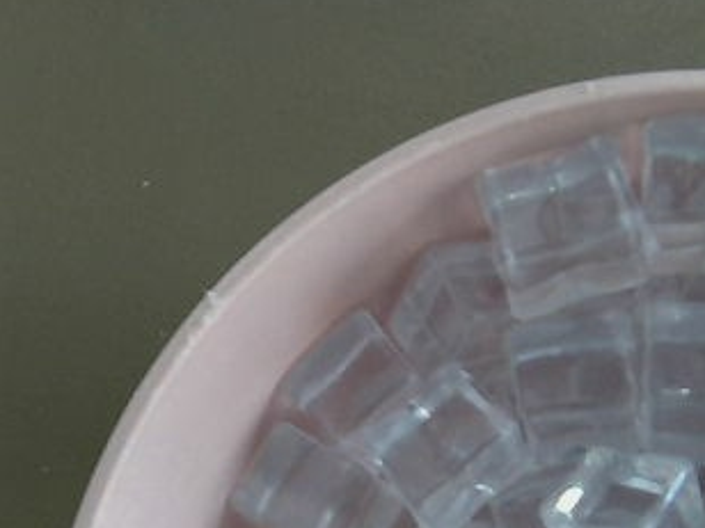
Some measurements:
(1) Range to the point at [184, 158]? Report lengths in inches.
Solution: 10.8in or so.
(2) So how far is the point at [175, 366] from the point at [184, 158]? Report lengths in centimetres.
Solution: They're about 12.2cm apart.
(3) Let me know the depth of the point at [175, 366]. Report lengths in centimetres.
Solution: Roughly 16.2cm.
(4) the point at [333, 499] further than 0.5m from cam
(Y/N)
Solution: N
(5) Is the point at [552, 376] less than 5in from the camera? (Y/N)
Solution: N
